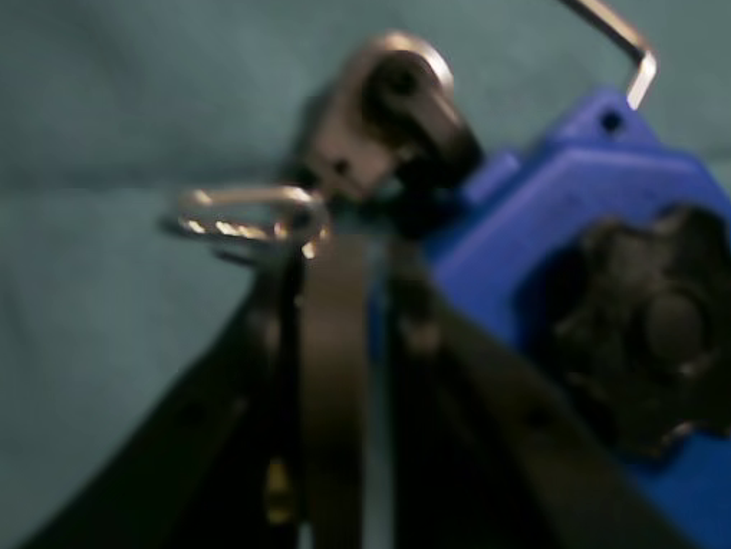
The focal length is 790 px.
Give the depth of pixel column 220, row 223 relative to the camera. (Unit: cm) Looks like 21.4cm.
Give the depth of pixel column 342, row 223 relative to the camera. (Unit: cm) Looks like 22.3cm.
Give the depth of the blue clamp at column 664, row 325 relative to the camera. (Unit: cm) Looks like 18.8cm.
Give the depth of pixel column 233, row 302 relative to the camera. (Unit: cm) Looks like 21.5cm.
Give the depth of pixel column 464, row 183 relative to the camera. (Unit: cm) Looks like 21.0cm.
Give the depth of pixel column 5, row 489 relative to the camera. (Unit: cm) Looks like 19.4cm.
